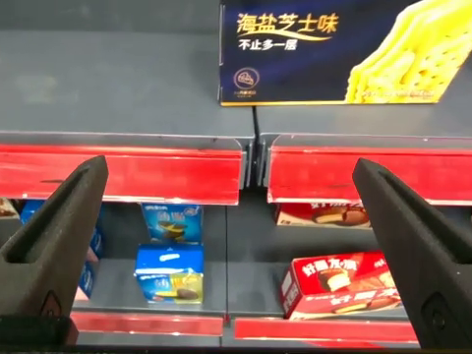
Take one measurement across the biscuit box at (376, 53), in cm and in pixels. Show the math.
True size ≈ 15.6 cm
Endpoints: (220, 53), (468, 53)
Apparent size = 468 - 220 = 248 px
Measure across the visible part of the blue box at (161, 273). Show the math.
True size ≈ 9.5 cm
Endpoints: (135, 273), (203, 273)
Apparent size = 203 - 135 = 68 px
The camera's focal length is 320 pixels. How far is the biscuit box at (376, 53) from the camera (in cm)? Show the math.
Depth = focal length * true size / apparent size = 320 * 15.6 / 248 = 20.1 cm
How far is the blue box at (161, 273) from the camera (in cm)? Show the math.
Depth = focal length * true size / apparent size = 320 * 9.5 / 68 = 44.7 cm
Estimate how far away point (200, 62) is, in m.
0.273
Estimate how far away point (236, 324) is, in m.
0.541
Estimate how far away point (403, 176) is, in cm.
21.4
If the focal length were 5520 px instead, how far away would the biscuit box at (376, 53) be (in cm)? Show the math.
Depth = focal length * true size / apparent size = 5520 * 15.6 / 248 = 347.2 cm
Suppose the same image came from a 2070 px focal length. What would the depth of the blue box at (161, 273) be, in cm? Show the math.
Depth = focal length * true size / apparent size = 2070 * 9.5 / 68 = 289.2 cm
